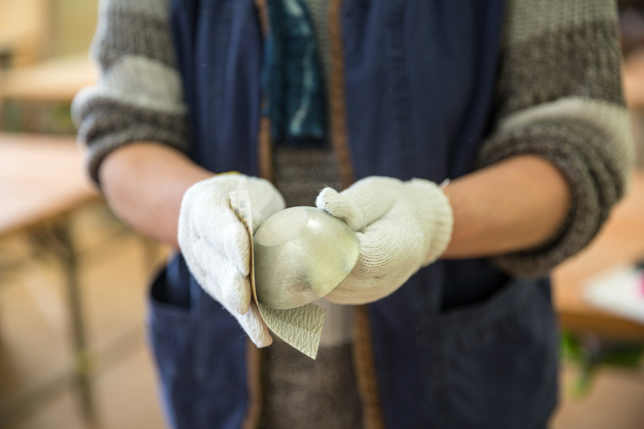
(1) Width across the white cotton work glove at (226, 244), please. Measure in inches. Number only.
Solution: 4.1
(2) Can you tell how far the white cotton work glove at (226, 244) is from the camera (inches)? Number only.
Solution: 27.8
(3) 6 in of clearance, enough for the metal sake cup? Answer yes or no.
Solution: yes
